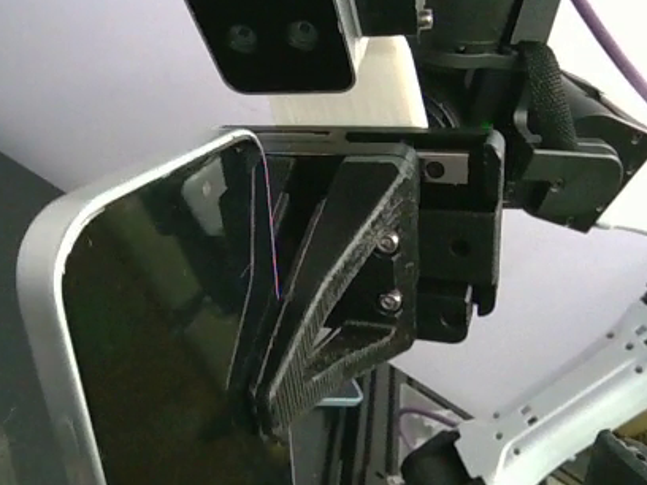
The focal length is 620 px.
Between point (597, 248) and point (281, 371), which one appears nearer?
point (281, 371)

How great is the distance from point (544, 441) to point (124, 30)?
61.0cm

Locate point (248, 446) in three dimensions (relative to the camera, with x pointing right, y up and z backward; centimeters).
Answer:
(-1.7, -4.6, -13.9)

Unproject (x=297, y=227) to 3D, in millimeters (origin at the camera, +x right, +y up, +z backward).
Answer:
(-8, 4, -179)

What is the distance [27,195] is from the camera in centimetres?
68.7

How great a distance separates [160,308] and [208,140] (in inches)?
1.41

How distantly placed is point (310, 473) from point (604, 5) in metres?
0.561

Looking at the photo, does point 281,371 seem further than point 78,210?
Yes

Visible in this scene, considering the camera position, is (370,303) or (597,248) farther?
(597,248)

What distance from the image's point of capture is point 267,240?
0.470ft

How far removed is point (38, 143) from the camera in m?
0.783

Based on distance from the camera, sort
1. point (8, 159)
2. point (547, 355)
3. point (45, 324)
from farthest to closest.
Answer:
point (547, 355) → point (8, 159) → point (45, 324)

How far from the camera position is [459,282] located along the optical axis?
20.5 centimetres

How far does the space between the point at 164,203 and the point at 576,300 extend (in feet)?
2.553

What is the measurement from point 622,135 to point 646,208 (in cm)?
5.8

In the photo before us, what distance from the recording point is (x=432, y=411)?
2.698 ft

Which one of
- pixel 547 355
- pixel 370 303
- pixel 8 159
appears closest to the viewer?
pixel 370 303

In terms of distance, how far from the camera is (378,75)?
7.43 inches

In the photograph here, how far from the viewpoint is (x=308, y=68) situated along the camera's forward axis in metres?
0.170

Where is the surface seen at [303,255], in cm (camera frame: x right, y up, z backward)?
(-0.5, -0.4, -16.1)

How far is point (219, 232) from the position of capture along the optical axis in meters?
0.121

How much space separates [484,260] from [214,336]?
0.356 ft

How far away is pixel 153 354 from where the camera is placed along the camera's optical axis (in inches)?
3.99
